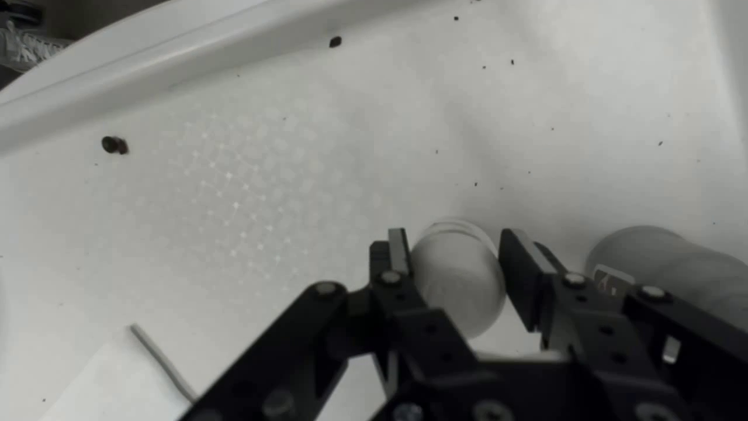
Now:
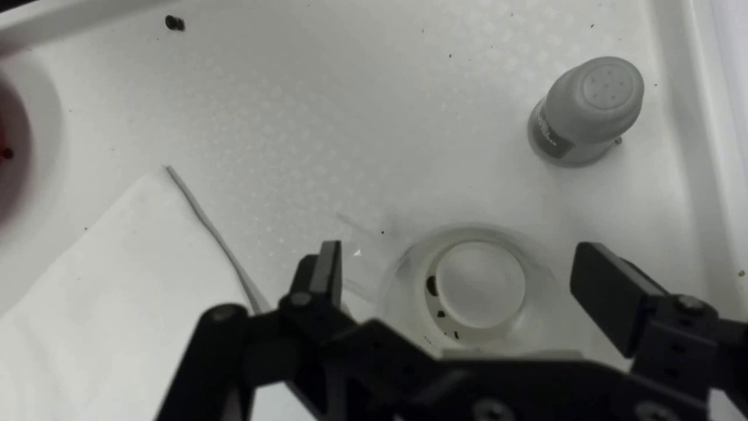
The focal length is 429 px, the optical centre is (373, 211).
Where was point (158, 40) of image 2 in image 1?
[98, 166]
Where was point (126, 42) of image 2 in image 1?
[57, 170]
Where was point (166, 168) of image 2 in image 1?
[130, 329]
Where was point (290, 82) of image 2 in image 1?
[274, 220]
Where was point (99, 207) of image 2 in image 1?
[55, 373]
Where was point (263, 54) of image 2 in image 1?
[235, 184]
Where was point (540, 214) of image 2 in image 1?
hidden
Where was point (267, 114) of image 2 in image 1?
[249, 260]
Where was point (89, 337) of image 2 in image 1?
out of view
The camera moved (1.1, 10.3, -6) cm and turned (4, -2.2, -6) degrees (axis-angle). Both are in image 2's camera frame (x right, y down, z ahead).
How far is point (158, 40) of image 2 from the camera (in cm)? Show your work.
Same point in image 1: (98, 166)
Lens distortion: small
Without the rotation = (98, 166) rotated by (-4, 2.2, 6) degrees = (127, 170)
Shift in y = 170 - 40 = 130 px
Pixels from centre = 170 - 211 = -41 px
Depth = (focal length * move down - pixels from centre * move ahead) / shift = (429 * 10.3 - (-41) * (-6)) / 130 = (4418.7 - 246) / 130 = 4172.7 / 130 = 32.1 cm
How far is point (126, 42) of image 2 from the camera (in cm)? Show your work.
Same point in image 1: (57, 170)
Lens distortion: small
Without the rotation = (57, 170) rotated by (-4, 2.2, 6) degrees = (88, 170)
Shift in y = 170 - 42 = 128 px
Pixels from centre = 170 - 211 = -41 px
Depth = (focal length * move down - pixels from centre * move ahead) / shift = (429 * 10.3 - (-41) * (-6)) / 128 = (4418.7 - 246) / 128 = 4172.7 / 128 = 32.6 cm
